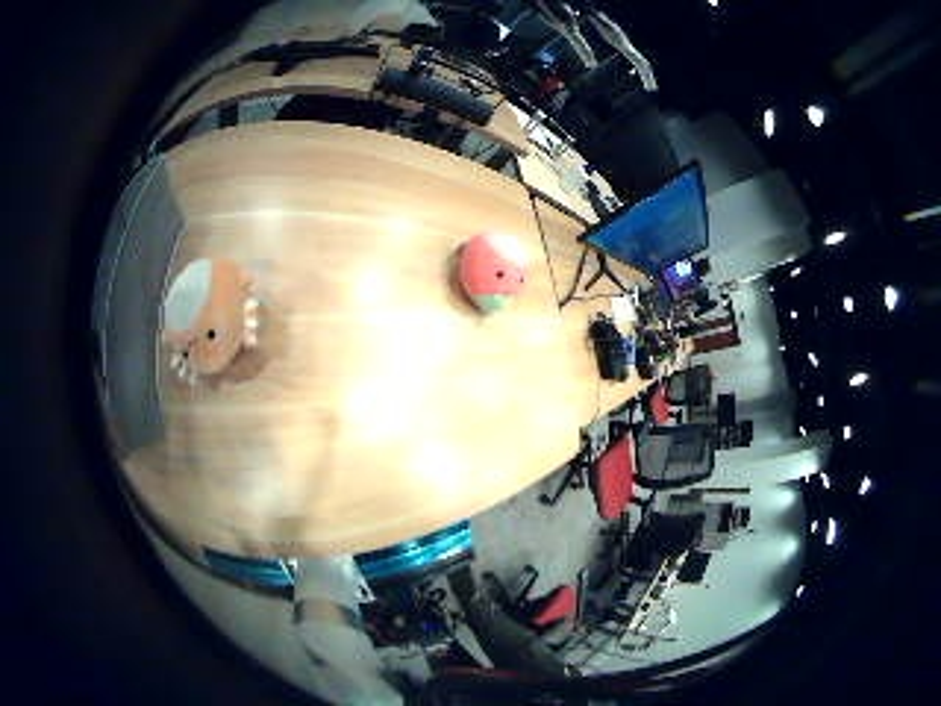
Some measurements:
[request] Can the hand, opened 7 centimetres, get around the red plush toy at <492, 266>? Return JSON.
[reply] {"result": false}
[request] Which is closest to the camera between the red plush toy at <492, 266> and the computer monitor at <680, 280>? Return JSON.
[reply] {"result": "red plush toy"}
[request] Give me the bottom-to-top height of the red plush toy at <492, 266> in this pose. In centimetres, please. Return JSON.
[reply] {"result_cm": 9.8}
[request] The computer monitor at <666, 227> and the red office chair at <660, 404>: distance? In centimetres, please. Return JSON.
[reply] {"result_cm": 178.6}
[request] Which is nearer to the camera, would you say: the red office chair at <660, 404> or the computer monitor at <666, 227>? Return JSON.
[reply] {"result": "computer monitor"}
